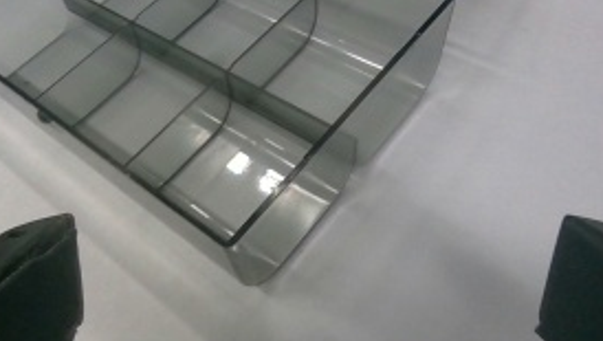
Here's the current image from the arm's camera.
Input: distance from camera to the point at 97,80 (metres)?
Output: 0.220 metres
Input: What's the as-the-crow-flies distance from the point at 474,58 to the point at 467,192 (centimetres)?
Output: 6.9 centimetres
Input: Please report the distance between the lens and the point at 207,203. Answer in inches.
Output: 7.3 inches
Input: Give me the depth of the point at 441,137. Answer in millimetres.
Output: 197 millimetres
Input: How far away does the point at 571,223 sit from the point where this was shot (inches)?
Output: 3.4 inches
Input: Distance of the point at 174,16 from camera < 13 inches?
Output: Yes
